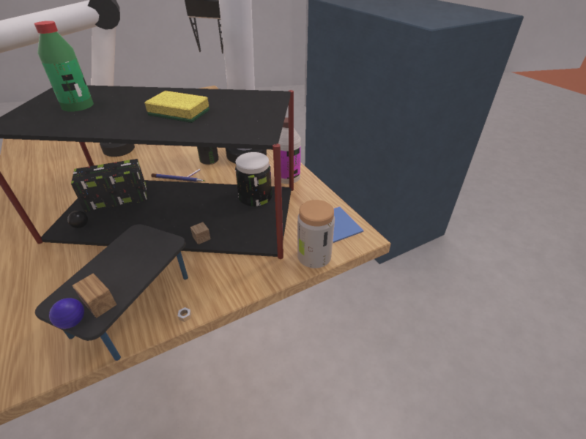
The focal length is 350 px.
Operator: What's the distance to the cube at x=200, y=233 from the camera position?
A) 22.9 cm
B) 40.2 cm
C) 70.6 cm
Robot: C
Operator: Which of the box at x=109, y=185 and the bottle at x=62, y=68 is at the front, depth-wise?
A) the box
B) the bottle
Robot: B
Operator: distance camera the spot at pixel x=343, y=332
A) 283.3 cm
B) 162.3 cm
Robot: B
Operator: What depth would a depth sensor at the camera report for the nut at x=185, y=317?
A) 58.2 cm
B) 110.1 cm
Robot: A
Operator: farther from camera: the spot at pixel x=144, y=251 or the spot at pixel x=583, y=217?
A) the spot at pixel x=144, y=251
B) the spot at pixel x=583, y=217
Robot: B
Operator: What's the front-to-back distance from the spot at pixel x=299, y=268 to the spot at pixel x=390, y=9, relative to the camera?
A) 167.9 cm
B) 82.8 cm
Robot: B
